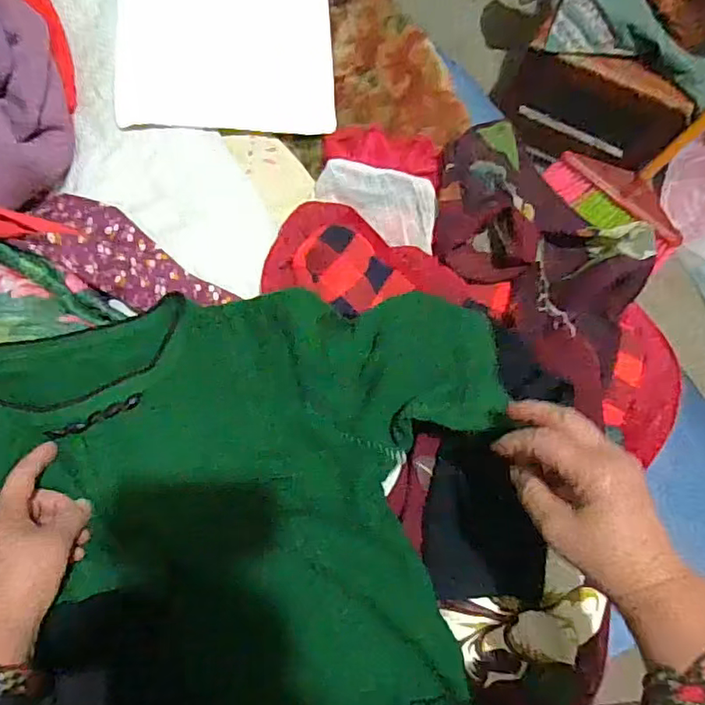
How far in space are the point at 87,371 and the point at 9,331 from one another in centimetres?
7.1

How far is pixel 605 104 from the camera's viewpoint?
127.1cm

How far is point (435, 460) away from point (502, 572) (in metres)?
0.110

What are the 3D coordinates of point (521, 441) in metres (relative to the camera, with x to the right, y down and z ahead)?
(0.108, 0.061, 0.370)

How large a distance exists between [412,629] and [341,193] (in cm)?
39.5

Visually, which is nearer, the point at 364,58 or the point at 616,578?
the point at 616,578

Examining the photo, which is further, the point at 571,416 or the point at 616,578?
the point at 571,416

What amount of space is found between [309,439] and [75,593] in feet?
0.716

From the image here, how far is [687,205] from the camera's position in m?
1.354

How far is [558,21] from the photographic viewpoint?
1.069 meters

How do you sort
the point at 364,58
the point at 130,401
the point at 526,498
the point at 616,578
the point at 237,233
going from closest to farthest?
the point at 616,578
the point at 526,498
the point at 130,401
the point at 237,233
the point at 364,58

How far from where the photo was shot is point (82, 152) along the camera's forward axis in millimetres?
530

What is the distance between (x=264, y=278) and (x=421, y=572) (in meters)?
0.290

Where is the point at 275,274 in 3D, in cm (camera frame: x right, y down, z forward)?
(-7.4, -6.8, 50.7)

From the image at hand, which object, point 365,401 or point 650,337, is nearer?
point 365,401

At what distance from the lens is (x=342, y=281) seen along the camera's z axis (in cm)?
49.4

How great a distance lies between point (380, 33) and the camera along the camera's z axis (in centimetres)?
60.1

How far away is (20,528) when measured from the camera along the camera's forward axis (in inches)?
13.49

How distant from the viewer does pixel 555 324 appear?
19.44 inches

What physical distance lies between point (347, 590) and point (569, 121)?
3.943ft

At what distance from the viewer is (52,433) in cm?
39.8

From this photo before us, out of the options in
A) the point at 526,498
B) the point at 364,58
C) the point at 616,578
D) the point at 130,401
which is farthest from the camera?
the point at 364,58

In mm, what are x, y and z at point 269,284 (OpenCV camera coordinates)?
(-78, -59, 504)
